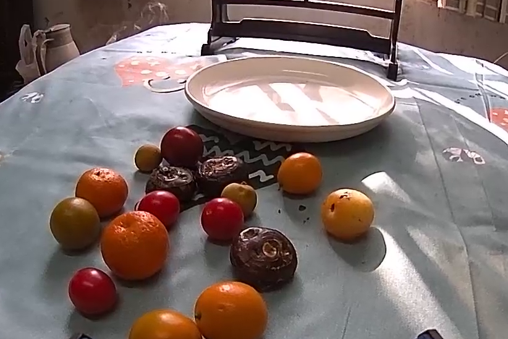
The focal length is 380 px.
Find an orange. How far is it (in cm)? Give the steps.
Pixel: (228, 313)
Edges: (199, 329), (263, 300)
Size in pixels = sqrt((263 - 199)**2 + (329 - 300)**2) = 70 px
Actual size ~ 3.8 cm
Depth = focal length * actual size / size in pixels = 380 * 3.8 / 70 = 20.6 cm
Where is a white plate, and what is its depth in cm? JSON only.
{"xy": [280, 98], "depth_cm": 47.5}
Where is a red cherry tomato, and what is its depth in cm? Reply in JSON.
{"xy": [91, 287], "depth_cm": 21.3}
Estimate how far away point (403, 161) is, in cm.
36.5
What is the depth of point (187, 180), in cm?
30.8
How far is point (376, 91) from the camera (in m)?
0.463
